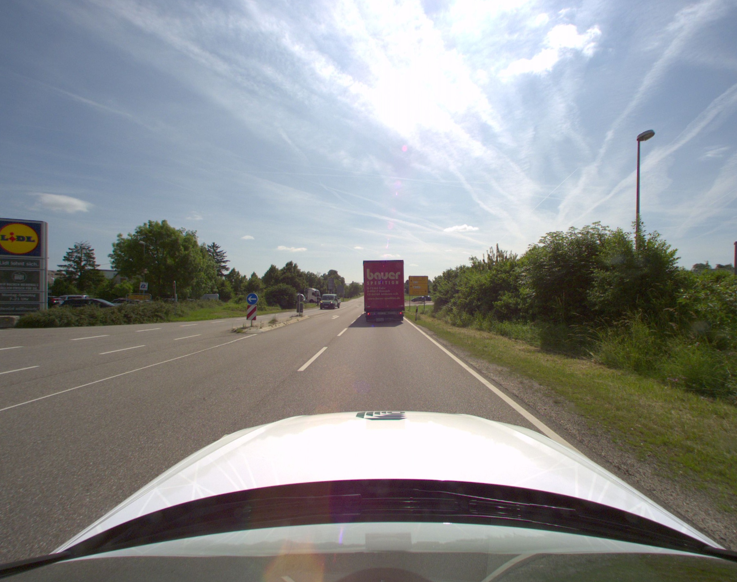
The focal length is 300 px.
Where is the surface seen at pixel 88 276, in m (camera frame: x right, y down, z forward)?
(-61.41, -3.04, 67.57)

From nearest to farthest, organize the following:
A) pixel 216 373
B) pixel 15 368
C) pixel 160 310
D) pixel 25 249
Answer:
1. pixel 216 373
2. pixel 15 368
3. pixel 25 249
4. pixel 160 310

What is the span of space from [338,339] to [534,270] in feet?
25.1

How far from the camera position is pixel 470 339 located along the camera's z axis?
410 inches

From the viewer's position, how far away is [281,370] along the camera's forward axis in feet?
21.1

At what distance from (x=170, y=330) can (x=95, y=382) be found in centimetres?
1065

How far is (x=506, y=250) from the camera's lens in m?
28.7

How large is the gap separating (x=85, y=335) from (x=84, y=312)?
21.4 ft

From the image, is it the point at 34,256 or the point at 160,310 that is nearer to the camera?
the point at 34,256

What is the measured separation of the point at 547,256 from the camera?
33.7 feet

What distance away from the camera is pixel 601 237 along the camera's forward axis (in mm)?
9477

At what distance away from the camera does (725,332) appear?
4.86m

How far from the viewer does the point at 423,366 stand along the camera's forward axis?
6.65 metres

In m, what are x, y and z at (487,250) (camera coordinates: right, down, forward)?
(11.94, -4.00, 29.69)

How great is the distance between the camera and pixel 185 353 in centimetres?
863

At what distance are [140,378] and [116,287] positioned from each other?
209ft

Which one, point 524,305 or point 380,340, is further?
point 524,305

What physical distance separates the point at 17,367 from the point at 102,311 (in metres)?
14.4

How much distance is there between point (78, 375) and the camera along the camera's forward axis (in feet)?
21.0

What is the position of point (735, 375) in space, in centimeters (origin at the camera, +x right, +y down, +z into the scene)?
(560, 127, 436)

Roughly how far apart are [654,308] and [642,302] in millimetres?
273

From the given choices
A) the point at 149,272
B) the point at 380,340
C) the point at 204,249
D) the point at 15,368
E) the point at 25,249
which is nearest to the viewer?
the point at 15,368

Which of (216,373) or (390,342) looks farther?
(390,342)
